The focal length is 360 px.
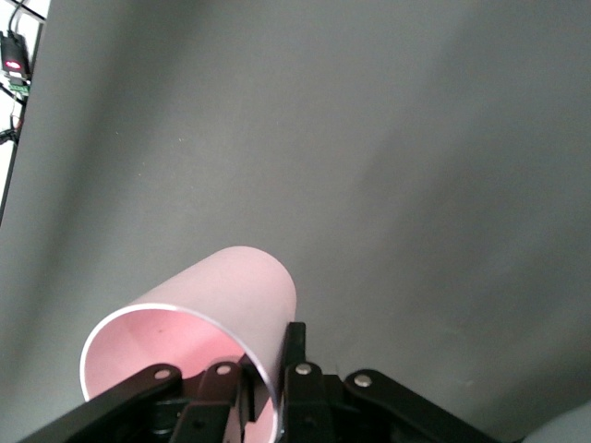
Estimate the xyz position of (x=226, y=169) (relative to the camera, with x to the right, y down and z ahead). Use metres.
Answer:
(-0.115, -0.087, 0.579)

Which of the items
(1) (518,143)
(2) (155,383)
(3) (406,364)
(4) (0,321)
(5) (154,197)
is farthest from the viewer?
(4) (0,321)

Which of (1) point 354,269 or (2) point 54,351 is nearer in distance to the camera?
(1) point 354,269

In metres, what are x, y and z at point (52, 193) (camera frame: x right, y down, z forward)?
(-0.433, -0.052, 0.623)

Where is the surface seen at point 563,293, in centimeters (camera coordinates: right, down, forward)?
(45.6, 12.1, 60.7)

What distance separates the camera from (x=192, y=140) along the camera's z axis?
0.565m

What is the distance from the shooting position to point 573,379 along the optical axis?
2.217ft

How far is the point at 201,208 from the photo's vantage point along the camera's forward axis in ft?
1.998

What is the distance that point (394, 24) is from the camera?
480mm

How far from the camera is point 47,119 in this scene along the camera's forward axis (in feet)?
1.869

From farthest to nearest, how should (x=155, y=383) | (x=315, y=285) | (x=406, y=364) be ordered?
(x=406, y=364), (x=315, y=285), (x=155, y=383)

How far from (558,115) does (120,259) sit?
0.757 m

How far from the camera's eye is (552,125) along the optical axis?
1.684ft

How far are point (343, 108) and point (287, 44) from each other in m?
0.119

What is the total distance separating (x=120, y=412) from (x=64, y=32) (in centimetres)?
60.6

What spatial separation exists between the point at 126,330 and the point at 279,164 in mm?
440

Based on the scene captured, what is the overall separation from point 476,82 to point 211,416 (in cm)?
55.2

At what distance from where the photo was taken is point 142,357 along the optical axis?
17.2cm

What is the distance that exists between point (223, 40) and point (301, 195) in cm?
25.7

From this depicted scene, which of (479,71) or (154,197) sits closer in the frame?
(479,71)

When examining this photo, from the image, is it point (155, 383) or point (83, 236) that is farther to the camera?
point (83, 236)

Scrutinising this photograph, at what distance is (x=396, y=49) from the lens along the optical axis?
492mm

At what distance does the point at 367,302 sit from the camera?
65.4cm
